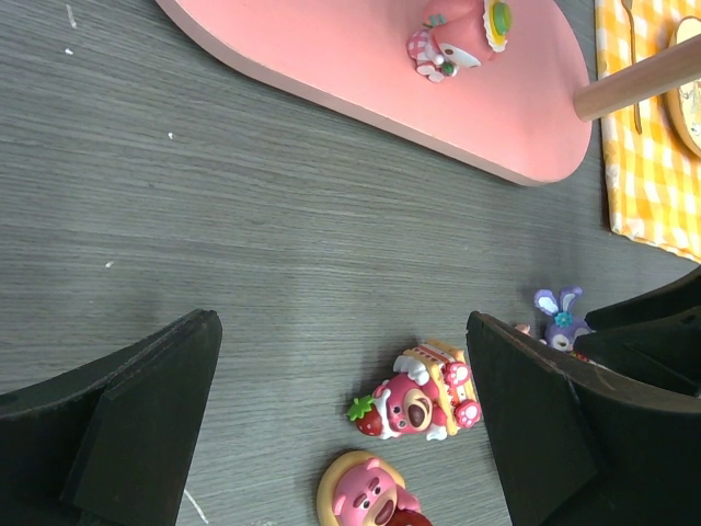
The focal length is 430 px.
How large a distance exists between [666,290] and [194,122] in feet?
1.17

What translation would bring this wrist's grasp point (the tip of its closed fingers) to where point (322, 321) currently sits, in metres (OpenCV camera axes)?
(-0.014, 0.015, 0.109)

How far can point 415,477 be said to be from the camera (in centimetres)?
28.4

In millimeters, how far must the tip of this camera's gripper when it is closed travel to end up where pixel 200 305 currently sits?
103

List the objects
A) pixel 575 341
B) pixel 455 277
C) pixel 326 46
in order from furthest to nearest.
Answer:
pixel 575 341, pixel 455 277, pixel 326 46

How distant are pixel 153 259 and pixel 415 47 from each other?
0.20m

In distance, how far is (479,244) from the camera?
33.7cm

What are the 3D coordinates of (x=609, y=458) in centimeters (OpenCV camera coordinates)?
(4.2, 3.1, 6.9)

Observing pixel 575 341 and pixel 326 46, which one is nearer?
pixel 326 46

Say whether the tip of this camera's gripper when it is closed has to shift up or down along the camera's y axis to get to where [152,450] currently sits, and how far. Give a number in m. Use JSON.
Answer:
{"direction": "down", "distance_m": 0.024}

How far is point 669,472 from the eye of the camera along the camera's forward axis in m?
0.06

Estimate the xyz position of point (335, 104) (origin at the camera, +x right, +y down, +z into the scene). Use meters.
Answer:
(-0.009, -0.095, 0.252)

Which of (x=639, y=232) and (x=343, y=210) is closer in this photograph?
(x=343, y=210)

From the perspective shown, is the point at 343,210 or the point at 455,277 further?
the point at 455,277

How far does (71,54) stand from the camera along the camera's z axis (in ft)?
0.66

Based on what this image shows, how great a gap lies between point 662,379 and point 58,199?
37.9 centimetres

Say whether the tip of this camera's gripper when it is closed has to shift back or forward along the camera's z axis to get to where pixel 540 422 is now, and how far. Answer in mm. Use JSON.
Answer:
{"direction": "back", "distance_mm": 57}

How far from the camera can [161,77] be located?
0.22 metres

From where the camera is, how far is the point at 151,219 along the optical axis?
212 mm

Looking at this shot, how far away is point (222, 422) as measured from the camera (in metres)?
0.22

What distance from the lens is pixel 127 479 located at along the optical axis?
0.285 feet

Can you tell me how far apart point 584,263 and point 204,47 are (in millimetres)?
376

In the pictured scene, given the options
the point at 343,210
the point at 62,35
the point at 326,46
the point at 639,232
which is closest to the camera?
the point at 62,35

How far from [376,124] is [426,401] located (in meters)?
0.17

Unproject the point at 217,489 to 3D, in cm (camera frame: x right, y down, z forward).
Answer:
(-6.8, 11.4, 21.7)

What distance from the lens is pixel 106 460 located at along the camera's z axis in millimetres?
79

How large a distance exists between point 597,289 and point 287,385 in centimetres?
33.7
